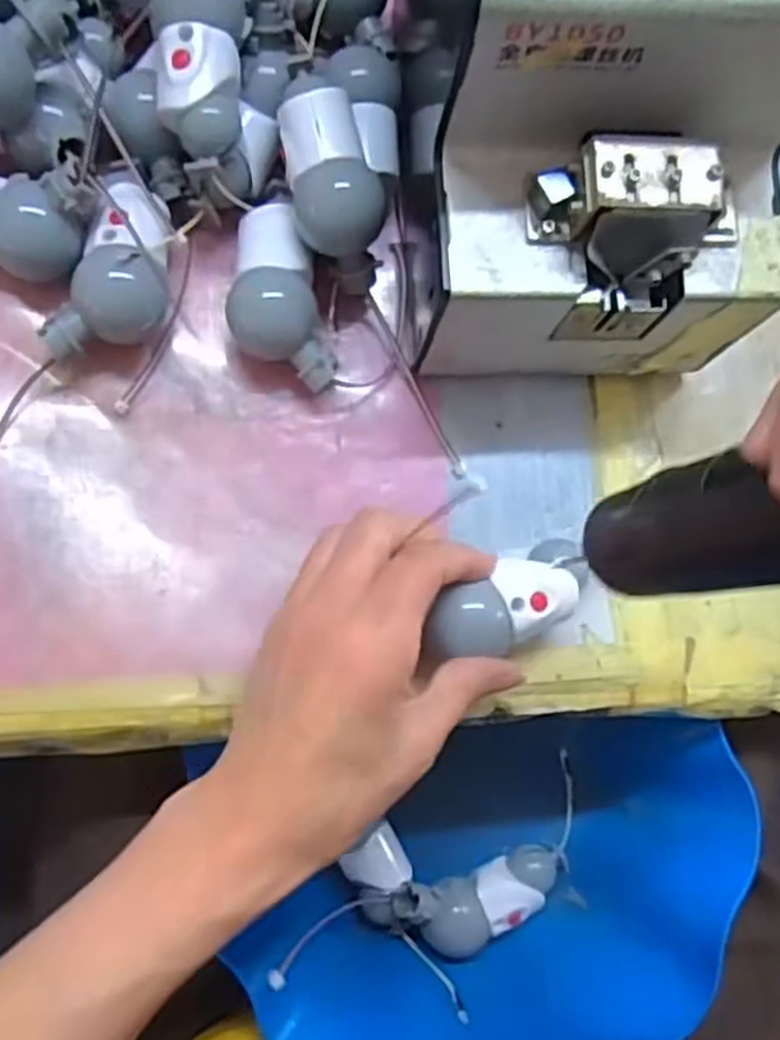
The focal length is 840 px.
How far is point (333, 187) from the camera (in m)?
0.317
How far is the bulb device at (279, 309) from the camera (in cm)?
34.4
